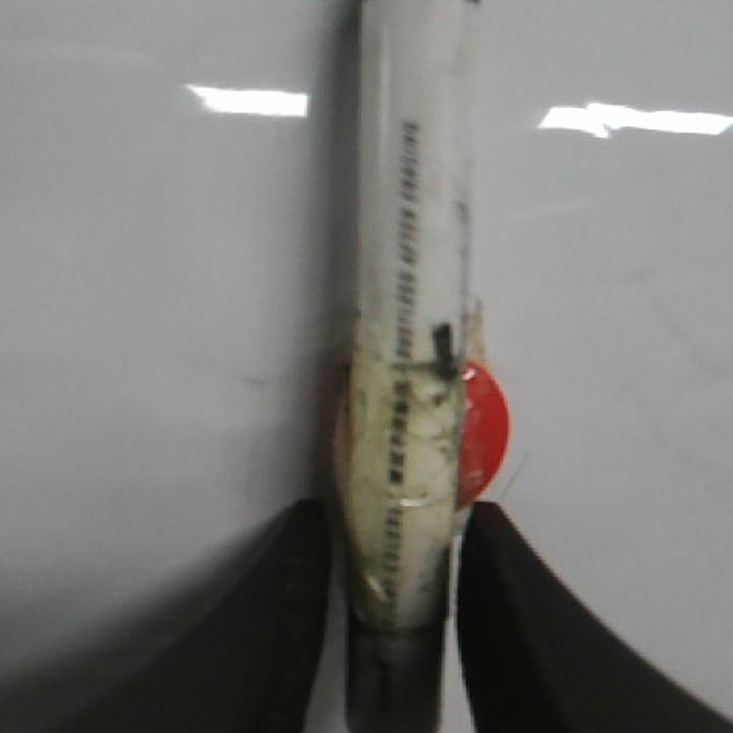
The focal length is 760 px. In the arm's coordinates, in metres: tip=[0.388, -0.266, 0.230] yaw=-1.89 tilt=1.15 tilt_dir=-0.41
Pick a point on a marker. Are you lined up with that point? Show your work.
Marker: at (401, 443)
Where the gripper would land, going straight down: (398, 555)
Error right in the image ~ -0.007 m
Error up in the image ~ 0.001 m
Image right, in the arm's axes = (cos(yaw), sin(yaw)) = (cos(-1.89), sin(-1.89)) = (-0.314, -0.949)
Image up, in the arm's axes = (-sin(yaw), cos(yaw)) = (0.949, -0.314)
Move = error right * image right + error up * image up = -0.007 * (-0.314, -0.949) + 0.001 * (0.949, -0.314) = (0.003, 0.006) m
Target = tip + move = (0.388, -0.266) + (0.003, 0.006) = (0.391, -0.260) m
Distance to move = sqrt(0.003**2 + 0.006**2) = 0.007 m
Lined up (within 0.02 m)? 0.007 < 0.02, so yes
